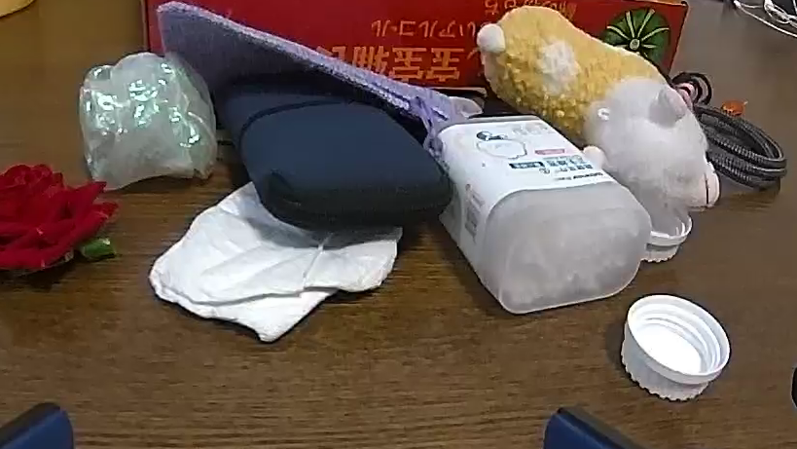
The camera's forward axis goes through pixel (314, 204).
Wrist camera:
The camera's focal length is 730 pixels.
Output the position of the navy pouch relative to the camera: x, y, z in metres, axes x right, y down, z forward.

(0.011, -0.029, 0.265)

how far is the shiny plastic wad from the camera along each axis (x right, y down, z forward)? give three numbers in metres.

(-0.068, -0.049, 0.291)

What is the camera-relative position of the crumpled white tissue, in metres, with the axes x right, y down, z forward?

(-0.014, 0.011, 0.260)

